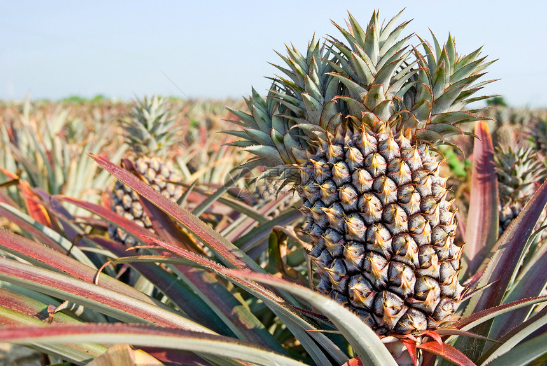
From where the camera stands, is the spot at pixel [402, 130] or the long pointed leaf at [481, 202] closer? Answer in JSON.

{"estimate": "spot at pixel [402, 130]"}

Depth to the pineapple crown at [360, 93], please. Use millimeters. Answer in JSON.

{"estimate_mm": 396}

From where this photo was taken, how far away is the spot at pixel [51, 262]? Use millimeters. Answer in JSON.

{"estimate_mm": 410}

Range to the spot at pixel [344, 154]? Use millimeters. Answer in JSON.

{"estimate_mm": 395}

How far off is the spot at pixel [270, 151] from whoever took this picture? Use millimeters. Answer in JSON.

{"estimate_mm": 442}

